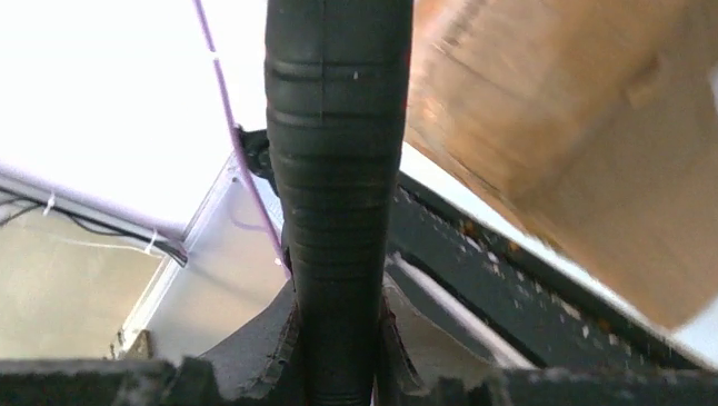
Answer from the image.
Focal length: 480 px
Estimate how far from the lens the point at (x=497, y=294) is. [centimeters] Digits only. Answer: 38.4
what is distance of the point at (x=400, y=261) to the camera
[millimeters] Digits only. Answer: 463
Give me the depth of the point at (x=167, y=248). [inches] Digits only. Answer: 31.6
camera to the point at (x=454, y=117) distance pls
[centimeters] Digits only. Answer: 19.9
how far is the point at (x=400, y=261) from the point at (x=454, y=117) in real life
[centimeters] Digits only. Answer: 28.0
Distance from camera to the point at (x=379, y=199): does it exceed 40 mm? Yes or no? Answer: yes
